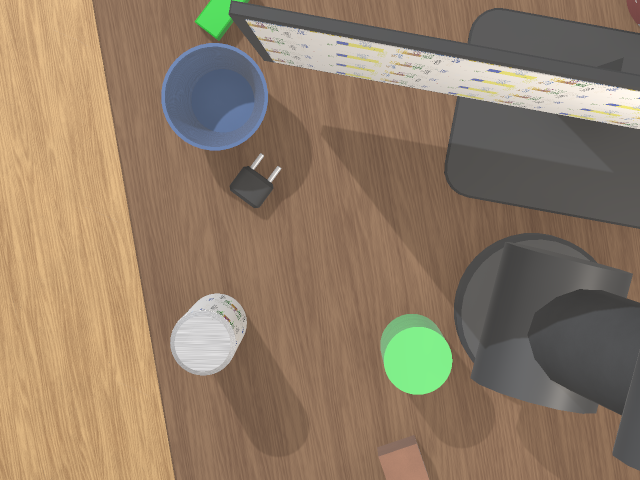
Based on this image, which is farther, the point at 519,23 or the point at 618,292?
the point at 519,23

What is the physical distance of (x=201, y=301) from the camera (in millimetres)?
1108

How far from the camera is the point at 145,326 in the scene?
2.070 meters

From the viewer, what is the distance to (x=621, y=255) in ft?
3.792

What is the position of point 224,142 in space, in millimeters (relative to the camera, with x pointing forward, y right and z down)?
(1092, -81, -83)

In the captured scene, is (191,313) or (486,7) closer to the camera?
(191,313)

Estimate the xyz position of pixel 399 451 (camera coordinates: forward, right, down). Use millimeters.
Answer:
(1134, 70, 187)

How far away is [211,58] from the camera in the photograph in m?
1.105

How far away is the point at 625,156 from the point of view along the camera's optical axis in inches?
44.88

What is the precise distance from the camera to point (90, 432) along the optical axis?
2.082 m

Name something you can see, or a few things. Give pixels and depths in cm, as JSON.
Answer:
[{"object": "charger", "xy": [253, 184], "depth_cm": 113.3}, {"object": "cup", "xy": [214, 96], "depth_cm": 114.7}]

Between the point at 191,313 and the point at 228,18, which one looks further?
the point at 228,18

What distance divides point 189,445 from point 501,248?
0.335 metres

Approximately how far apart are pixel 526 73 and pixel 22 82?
1455mm

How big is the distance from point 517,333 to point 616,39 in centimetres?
30.0

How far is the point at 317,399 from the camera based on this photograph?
1168 mm

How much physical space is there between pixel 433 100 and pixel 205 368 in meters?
0.321

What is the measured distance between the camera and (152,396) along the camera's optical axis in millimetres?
2077
